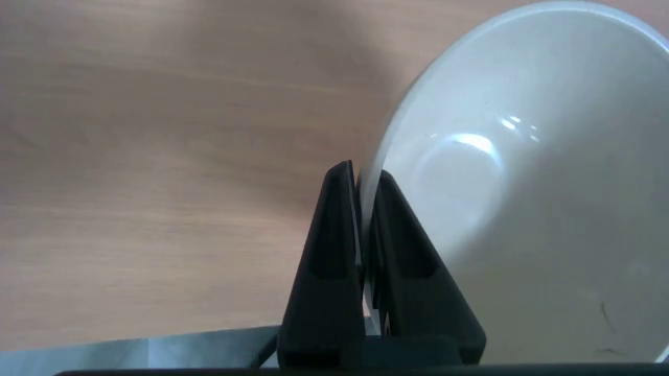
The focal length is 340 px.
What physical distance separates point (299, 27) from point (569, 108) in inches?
6.16

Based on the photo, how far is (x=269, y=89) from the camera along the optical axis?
0.661ft

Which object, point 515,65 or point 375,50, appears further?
point 375,50

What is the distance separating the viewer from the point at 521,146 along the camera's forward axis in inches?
6.94

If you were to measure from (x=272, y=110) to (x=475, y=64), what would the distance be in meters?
0.112

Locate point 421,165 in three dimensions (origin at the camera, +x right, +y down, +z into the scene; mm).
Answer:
(43, -13, 167)

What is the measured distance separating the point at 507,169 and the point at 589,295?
7.0 cm

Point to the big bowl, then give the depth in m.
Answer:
(524, 198), 0.181 m

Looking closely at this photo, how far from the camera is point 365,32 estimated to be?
0.225 metres

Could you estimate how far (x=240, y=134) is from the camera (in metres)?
0.194

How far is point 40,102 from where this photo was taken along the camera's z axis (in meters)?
0.168

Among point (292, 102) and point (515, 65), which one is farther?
point (292, 102)

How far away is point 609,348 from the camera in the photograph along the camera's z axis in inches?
5.62

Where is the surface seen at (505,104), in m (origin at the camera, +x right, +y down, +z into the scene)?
(0.082, -0.042, 0.163)

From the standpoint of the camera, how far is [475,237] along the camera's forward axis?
18.0cm

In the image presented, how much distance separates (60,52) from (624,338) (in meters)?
0.298

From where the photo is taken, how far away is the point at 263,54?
0.204 m
